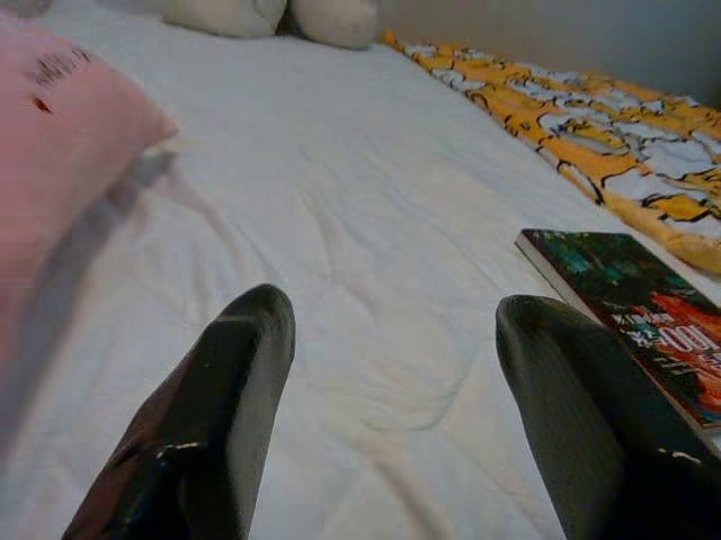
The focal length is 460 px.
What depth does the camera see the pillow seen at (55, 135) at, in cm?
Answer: Estimated at 26.6 cm.
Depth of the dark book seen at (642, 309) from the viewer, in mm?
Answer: 368 mm or so.
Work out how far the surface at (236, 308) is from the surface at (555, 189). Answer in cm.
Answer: Around 56.9 cm.
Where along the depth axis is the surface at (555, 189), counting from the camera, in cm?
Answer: 57.7 cm, roughly.
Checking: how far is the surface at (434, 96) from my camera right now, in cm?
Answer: I'd say 87.2 cm.
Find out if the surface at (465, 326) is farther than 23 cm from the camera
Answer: Yes.
